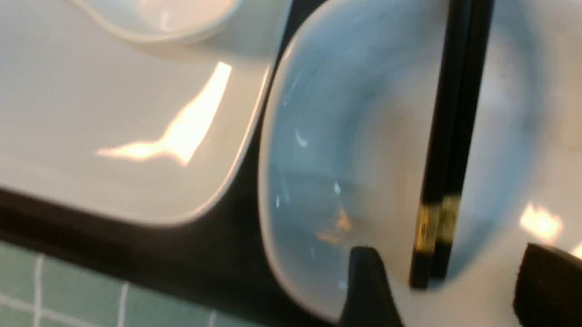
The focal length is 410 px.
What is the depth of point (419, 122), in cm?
15.9
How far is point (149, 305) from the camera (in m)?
0.209
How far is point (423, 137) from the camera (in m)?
0.161
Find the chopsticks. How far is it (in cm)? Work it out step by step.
Location: (454, 113)
Edge pixels: (429, 141), (469, 147)
Apparent span = √((469 − 429)² + (147 − 141)²) = 40 px
True span ≈ 1.4 cm
Depth = focal length × true span / apparent span = 410 × 1.4 / 40 = 14.3 cm
